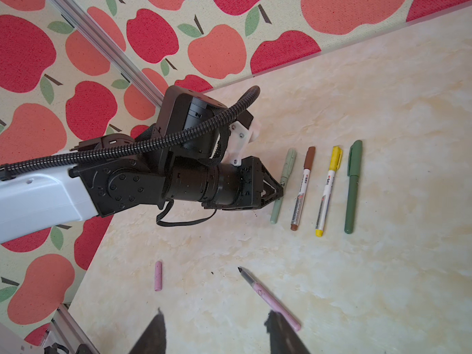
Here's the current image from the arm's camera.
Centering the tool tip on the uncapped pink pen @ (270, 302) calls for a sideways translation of 0.081 m right.
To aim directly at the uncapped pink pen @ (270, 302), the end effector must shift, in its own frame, down.
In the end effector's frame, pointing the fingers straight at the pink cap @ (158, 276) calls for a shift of 0.119 m left and 0.276 m down.
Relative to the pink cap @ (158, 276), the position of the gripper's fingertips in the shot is lower.
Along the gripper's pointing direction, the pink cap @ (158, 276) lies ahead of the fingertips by 0.299 m.
